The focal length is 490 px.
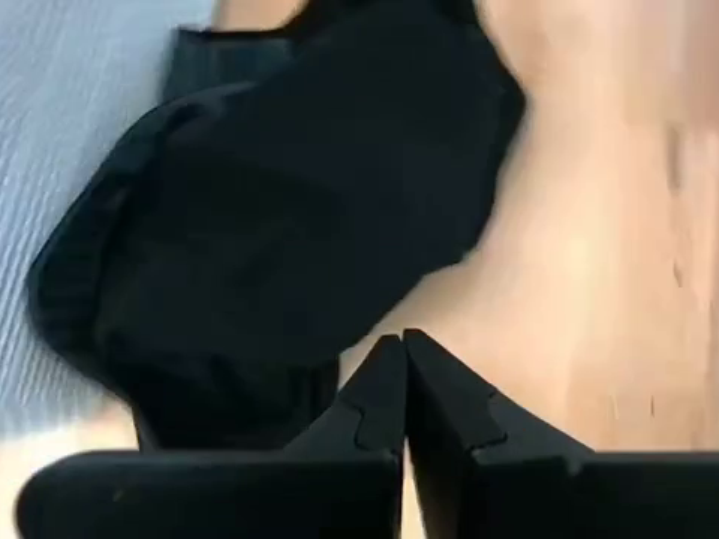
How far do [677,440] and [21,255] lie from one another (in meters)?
0.227

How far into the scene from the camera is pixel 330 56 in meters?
0.200

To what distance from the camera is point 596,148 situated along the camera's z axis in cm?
19.2

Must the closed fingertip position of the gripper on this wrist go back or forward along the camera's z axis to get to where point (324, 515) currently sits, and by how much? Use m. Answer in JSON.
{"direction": "back", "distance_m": 0.074}

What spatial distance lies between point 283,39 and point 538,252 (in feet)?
0.490

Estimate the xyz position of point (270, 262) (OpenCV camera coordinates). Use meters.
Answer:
(-0.034, -0.003, 0.186)

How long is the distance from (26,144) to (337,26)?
0.126 meters

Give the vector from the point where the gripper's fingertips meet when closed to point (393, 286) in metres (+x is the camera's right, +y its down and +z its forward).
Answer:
(0.003, -0.013, 0.077)

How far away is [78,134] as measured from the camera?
167mm

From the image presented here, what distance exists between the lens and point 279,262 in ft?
0.612

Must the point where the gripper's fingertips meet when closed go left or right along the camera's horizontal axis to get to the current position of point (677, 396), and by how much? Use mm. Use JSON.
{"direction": "right", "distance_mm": 100}

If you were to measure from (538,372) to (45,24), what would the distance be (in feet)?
0.652

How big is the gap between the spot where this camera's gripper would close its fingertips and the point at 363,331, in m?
0.076

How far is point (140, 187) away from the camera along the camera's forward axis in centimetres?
18.6

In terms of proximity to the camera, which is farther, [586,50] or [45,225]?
[586,50]

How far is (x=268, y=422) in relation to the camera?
0.182 meters

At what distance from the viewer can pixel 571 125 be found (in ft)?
0.647

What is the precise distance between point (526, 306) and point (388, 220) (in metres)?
0.062

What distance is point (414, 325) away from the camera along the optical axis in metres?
0.192

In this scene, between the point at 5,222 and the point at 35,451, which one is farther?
the point at 35,451

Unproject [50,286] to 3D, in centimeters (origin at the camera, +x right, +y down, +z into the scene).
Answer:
(-10.8, 0.6, 16.7)

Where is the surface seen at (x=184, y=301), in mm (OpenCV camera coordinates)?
(-66, 12, 182)

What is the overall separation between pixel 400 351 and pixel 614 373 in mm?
115

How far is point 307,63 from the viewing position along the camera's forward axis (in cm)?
19.9
